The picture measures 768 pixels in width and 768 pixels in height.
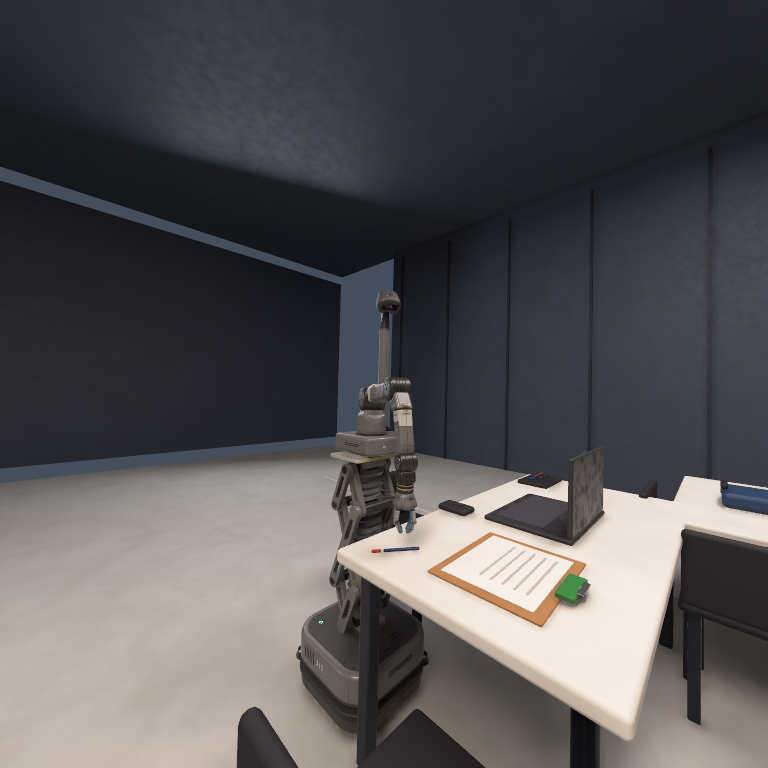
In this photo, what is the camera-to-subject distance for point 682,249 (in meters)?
4.21

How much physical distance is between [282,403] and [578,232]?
6877 mm

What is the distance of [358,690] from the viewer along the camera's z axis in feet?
3.81

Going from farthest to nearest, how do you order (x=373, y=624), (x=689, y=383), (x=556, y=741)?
(x=689, y=383) → (x=556, y=741) → (x=373, y=624)

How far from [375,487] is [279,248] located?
760.4 cm

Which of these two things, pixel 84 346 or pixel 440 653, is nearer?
pixel 440 653

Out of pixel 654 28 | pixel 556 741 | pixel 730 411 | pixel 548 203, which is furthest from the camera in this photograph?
pixel 548 203

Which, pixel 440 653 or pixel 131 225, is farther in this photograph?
pixel 131 225

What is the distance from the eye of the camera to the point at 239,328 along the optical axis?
294.22 inches

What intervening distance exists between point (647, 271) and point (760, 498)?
3860mm

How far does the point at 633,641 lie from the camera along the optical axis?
765 mm

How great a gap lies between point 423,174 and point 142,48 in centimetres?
341.3

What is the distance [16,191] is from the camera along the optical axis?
5098 mm

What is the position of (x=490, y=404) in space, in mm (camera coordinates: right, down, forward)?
(1907, 367, 5977)

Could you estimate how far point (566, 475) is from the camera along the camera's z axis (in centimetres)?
506.4

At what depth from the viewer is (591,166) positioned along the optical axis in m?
4.72

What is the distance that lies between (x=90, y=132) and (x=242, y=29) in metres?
2.82

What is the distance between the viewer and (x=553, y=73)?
3.37 m

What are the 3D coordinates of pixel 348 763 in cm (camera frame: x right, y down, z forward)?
(-12.4, 132.2, 116.3)

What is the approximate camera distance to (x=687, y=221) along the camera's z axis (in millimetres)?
4187

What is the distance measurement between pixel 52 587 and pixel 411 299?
6.71 metres

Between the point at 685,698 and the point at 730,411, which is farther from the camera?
the point at 730,411

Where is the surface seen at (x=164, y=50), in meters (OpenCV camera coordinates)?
(-2.129, -3.235, 3.239)
